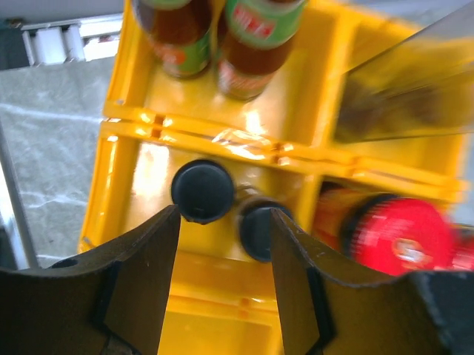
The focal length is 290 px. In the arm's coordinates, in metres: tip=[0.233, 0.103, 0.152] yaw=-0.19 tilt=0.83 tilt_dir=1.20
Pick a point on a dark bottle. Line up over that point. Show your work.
Dark bottle: at (257, 29)
Going straight down, the gripper lands at: (216, 203)
Gap right in the image ≈ 0.016 m
Gap up in the image ≈ 0.093 m
Image right, in the arm's axes = (cos(yaw), sin(yaw)) = (cos(-0.19), sin(-0.19)) = (0.982, -0.189)
Image up, in the arm's axes = (-sin(yaw), cos(yaw)) = (0.189, 0.982)
Move = gap right * image right + gap up * image up = 0.016 * (0.982, -0.189) + 0.093 * (0.189, 0.982) = (0.033, 0.088) m
New position = tip + move = (0.233, 0.103) + (0.033, 0.088) = (0.266, 0.191) m
Distance to move = sqrt(0.033^2 + 0.088^2) = 0.094 m
Lined up to begin with (within 0.02 m)? 0.094 >= 0.02, so no
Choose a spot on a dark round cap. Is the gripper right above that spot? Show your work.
Dark round cap: at (201, 185)
Going straight down, the gripper lands at: (216, 203)
Gap right in the image ≈ -0.009 m
Gap up in the image ≈ 0.011 m
Image right, in the arm's axes = (cos(yaw), sin(yaw)) = (cos(-0.19), sin(-0.19)) = (0.982, -0.189)
Image up, in the arm's axes = (-sin(yaw), cos(yaw)) = (0.189, 0.982)
Move = gap right * image right + gap up * image up = -0.009 * (0.982, -0.189) + 0.011 * (0.189, 0.982) = (-0.007, 0.013) m
New position = tip + move = (0.233, 0.103) + (-0.007, 0.013) = (0.226, 0.116) m
Distance to move = sqrt((-0.007)^2 + 0.013^2) = 0.015 m
Lined up (within 0.02 m)? 0.015 < 0.02, so yes
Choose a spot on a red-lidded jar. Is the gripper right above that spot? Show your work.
Red-lidded jar: at (395, 234)
Going straight down, the gripper lands at: (216, 203)
Gap right in the image ≈ 0.105 m
Gap up in the image ≈ -0.016 m
Image right, in the arm's axes = (cos(yaw), sin(yaw)) = (cos(-0.19), sin(-0.19)) = (0.982, -0.189)
Image up, in the arm's axes = (-sin(yaw), cos(yaw)) = (0.189, 0.982)
Move = gap right * image right + gap up * image up = 0.105 * (0.982, -0.189) + (-0.016) * (0.189, 0.982) = (0.100, -0.036) m
New position = tip + move = (0.233, 0.103) + (0.100, -0.036) = (0.333, 0.067) m
Distance to move = sqrt(0.100^2 + (-0.036)^2) = 0.106 m
Lined up (within 0.02 m)? 0.106 >= 0.02, so no
